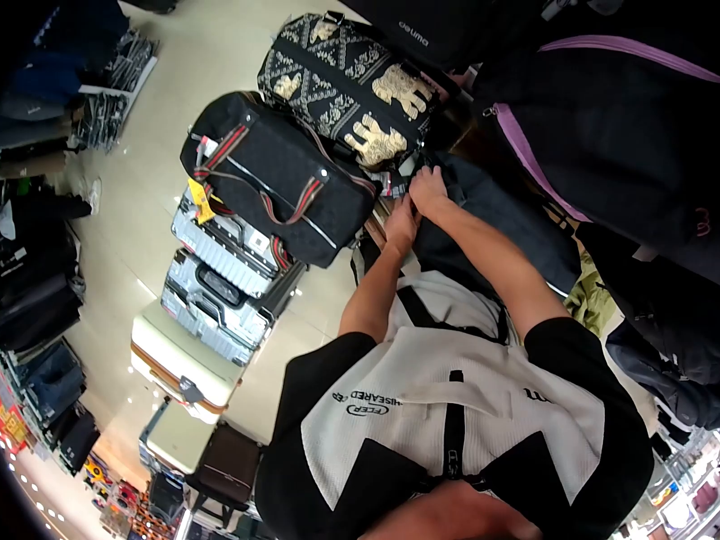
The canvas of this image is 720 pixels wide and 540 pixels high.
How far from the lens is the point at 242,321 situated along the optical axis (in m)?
0.858

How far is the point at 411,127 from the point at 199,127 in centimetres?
49.1

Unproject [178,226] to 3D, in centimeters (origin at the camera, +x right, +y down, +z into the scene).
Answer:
(-61.5, -14.6, 78.0)

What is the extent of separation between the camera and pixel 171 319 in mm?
894

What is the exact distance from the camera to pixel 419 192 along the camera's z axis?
53.5 centimetres

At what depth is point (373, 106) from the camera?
487 mm

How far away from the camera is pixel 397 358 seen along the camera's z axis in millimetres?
305

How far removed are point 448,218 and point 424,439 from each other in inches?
13.77

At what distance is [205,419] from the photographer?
0.966 metres

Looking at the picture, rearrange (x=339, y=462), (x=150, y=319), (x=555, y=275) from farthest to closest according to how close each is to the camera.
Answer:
(x=150, y=319), (x=555, y=275), (x=339, y=462)

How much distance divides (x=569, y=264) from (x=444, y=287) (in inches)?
15.45

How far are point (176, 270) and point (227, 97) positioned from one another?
606mm

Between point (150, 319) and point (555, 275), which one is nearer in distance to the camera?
point (555, 275)

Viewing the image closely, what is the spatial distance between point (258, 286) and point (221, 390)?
1.663 feet

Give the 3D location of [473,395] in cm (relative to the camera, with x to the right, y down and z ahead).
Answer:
(10.1, 11.5, 21.8)

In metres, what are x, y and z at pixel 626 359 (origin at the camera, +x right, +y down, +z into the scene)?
(0.759, 0.258, 0.483)

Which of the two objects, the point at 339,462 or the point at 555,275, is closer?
the point at 339,462

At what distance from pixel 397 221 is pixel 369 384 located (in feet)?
1.330

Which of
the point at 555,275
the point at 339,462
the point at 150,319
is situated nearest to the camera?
the point at 339,462

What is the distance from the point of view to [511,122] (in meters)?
0.276

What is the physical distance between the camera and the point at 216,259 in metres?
0.808

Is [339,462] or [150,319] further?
[150,319]

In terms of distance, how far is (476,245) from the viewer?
0.375 meters
